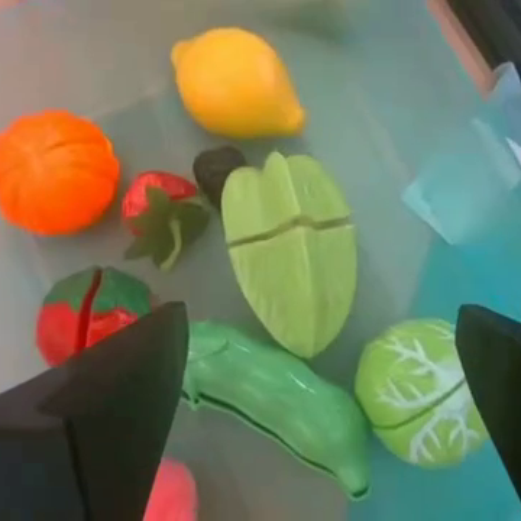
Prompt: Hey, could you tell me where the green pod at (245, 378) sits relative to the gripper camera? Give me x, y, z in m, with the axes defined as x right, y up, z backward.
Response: [-0.011, -0.045, -0.176]

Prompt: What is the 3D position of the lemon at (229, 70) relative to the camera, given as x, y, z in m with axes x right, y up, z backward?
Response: [-0.018, 0.075, -0.188]

